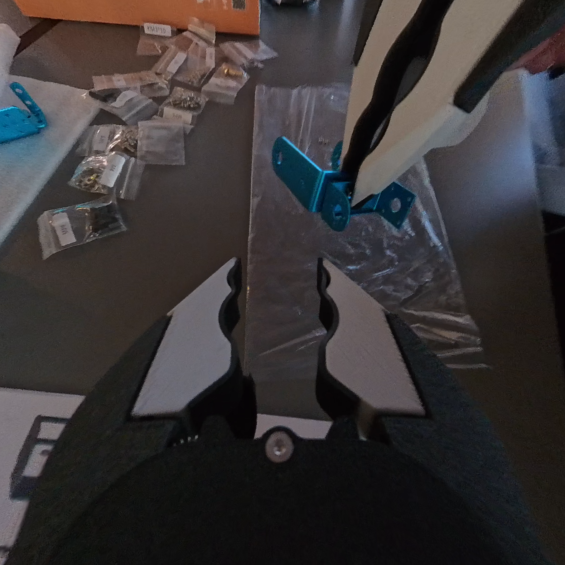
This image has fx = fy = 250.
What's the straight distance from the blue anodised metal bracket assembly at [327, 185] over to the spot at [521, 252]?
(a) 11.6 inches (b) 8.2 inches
b
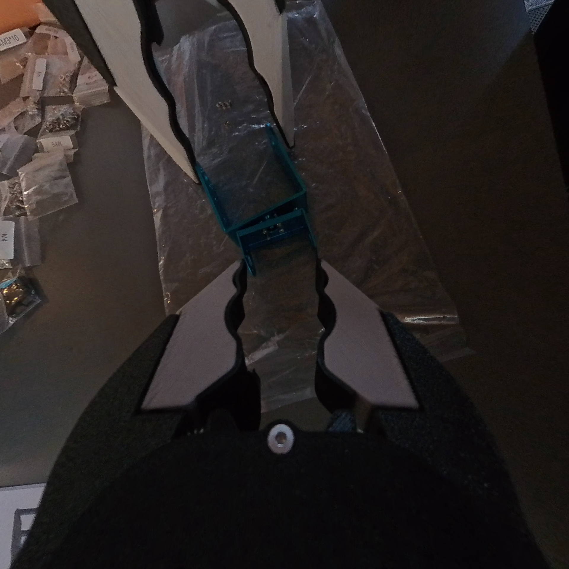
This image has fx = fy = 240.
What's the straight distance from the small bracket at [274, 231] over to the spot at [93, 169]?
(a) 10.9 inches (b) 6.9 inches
b
